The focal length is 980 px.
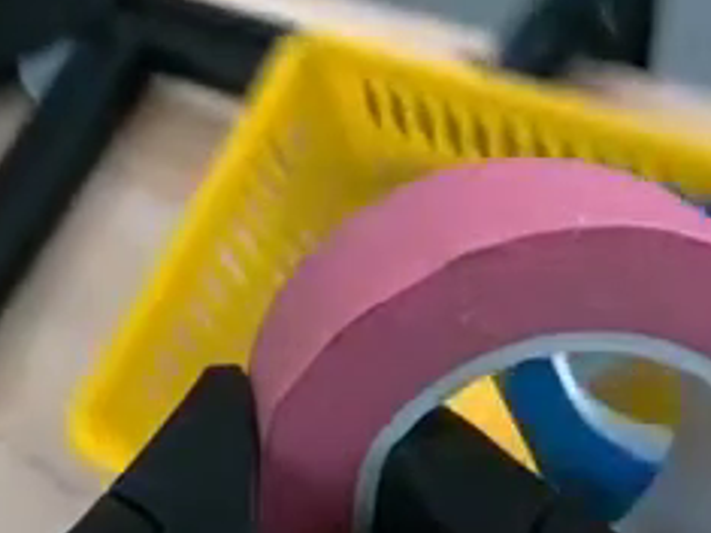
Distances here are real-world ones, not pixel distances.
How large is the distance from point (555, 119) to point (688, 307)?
12.3 centimetres

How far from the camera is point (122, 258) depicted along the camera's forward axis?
284 millimetres

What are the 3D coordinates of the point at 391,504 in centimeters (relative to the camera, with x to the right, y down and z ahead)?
(0.3, 1.9, 8.0)

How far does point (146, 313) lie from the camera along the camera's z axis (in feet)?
0.708

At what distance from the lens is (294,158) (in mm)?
245

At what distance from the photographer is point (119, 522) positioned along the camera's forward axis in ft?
0.220

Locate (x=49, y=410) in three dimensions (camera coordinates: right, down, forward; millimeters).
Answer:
(-86, 41, 267)

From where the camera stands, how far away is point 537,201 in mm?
102

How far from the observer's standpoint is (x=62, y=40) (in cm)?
29.5

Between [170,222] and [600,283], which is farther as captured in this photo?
[170,222]

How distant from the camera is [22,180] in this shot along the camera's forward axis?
11.05 inches

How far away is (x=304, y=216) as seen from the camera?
0.255 m

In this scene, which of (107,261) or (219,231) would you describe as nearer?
(219,231)

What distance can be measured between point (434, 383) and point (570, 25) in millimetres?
175

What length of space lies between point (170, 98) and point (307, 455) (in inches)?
9.18

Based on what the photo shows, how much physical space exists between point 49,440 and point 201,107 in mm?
111

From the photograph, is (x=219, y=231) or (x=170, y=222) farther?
(x=170, y=222)
